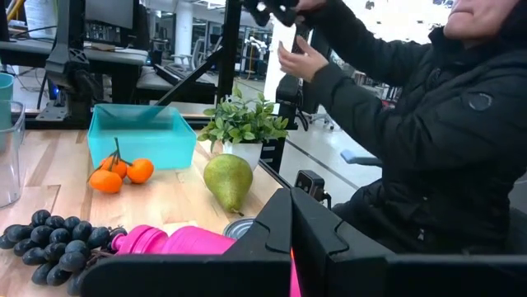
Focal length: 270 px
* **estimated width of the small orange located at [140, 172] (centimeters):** 4
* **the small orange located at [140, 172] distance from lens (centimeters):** 44
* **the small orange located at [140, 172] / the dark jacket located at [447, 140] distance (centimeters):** 51
